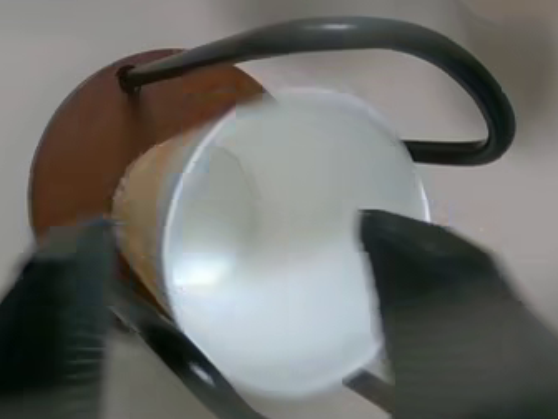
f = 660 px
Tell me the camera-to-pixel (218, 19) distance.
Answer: 25.2 centimetres.
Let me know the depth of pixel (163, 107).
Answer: About 23.7 centimetres from the camera.
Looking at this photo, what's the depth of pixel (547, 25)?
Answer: Depth: 33.6 centimetres.
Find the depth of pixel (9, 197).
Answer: It's roughly 22.0 centimetres from the lens.
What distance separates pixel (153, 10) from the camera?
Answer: 23.9 centimetres from the camera.
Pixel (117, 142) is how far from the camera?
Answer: Close to 23.0 centimetres.
